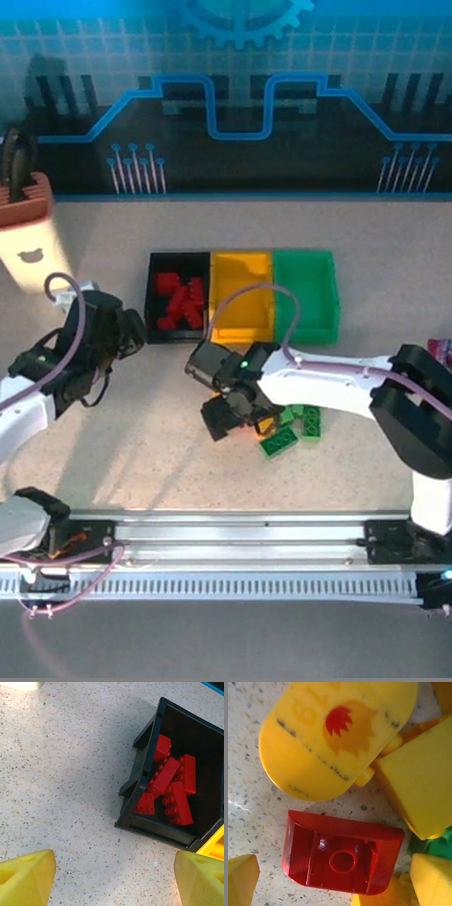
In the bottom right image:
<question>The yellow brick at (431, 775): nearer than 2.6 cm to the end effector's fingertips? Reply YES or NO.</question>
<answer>NO</answer>
